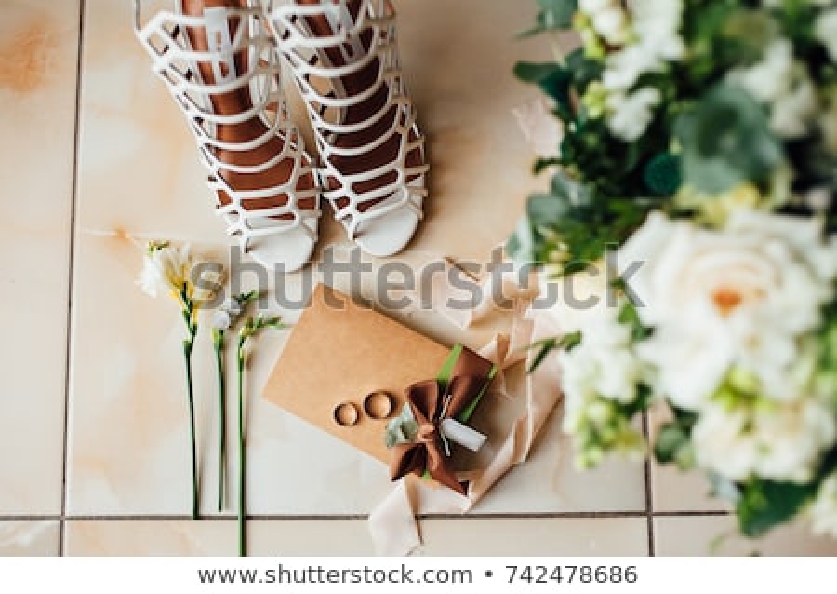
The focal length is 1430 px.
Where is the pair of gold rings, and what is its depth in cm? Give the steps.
Location: (371, 408)
Endpoints: (333, 416), (393, 401)
Apparent size = sqrt((393 - 333)^2 + (416 - 401)^2) = 62 px
True size ≈ 4.4 cm
Depth = focal length * true size / apparent size = 1430 * 4.4 / 62 = 101.5 cm
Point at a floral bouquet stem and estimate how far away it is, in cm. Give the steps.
Location: (190, 302)
Endpoints: (173, 246), (196, 516)
Apparent size = sqrt((196 - 173)^2 + (516 - 246)^2) = 271 px
True size ≈ 19.6 cm
Depth = focal length * true size / apparent size = 1430 * 19.6 / 271 = 103.4 cm
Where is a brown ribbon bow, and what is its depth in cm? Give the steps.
Location: (434, 416)
Endpoints: (395, 479), (471, 351)
Apparent size = sqrt((471 - 395)^2 + (479 - 351)^2) = 149 px
True size ≈ 10.6 cm
Depth = focal length * true size / apparent size = 1430 * 10.6 / 149 = 101.7 cm
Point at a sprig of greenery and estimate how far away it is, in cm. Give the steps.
Location: (242, 453)
Endpoints: (239, 553), (253, 317)
Apparent size = sqrt((253 - 239)^2 + (553 - 317)^2) = 236 px
True size ≈ 17.4 cm
Depth = focal length * true size / apparent size = 1430 * 17.4 / 236 = 105.4 cm
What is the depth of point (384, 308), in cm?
105.8
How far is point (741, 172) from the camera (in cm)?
69.5
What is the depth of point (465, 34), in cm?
107.7
